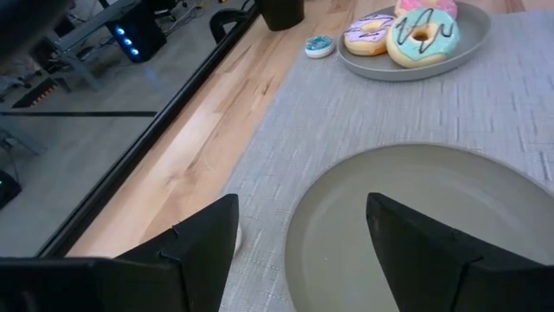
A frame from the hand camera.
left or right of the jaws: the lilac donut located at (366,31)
Right.
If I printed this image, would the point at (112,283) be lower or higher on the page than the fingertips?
Lower.
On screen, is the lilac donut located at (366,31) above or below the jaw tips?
Above.
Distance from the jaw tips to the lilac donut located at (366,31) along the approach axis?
~35 cm.
